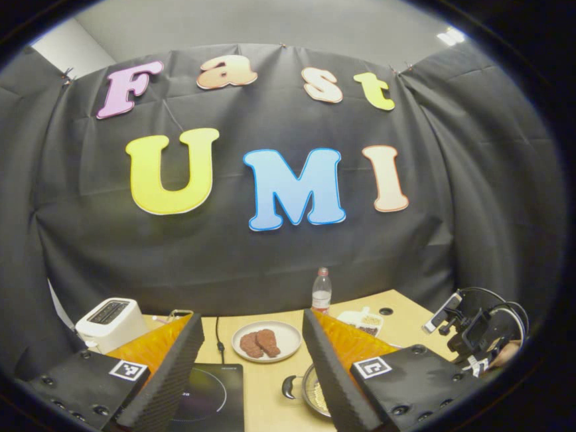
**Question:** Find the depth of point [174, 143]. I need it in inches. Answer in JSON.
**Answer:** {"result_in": 25.3}

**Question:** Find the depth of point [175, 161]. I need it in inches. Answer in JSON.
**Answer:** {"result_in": 25.6}

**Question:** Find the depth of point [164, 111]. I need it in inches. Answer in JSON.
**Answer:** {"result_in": 24.2}

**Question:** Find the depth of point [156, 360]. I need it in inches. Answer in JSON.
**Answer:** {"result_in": 2.5}

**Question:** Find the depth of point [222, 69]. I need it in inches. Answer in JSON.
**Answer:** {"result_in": 26.6}

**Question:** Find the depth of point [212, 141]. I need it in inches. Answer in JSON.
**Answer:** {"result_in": 26.0}

